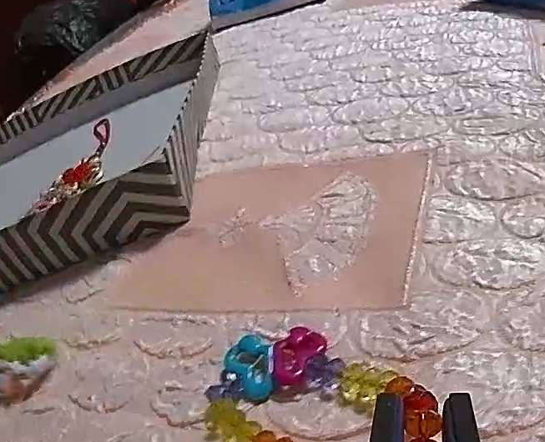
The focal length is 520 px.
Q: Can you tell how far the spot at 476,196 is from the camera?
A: About 20.1cm.
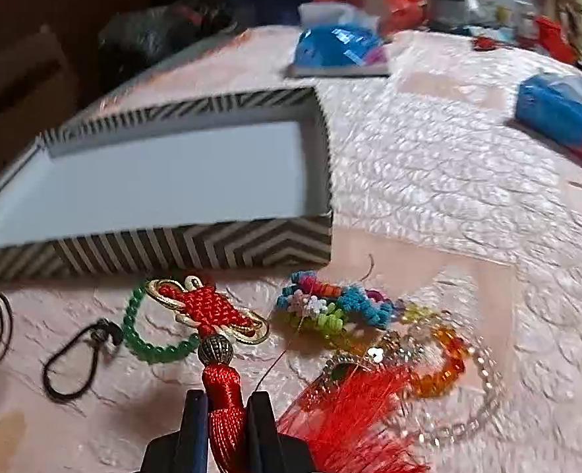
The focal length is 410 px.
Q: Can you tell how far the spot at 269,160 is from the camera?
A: About 35.2cm.
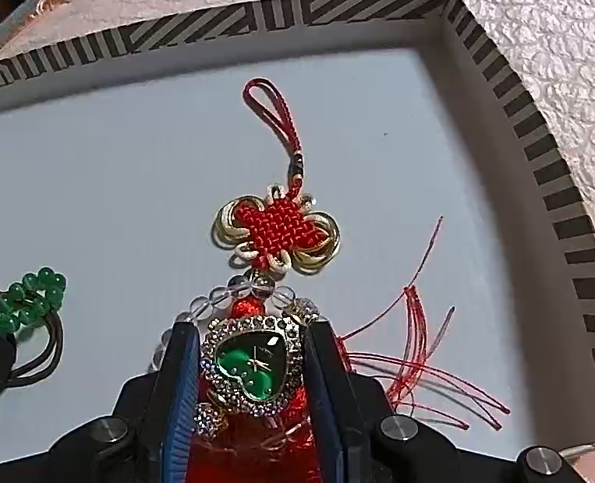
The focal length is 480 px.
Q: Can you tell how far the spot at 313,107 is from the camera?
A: About 22.8cm.
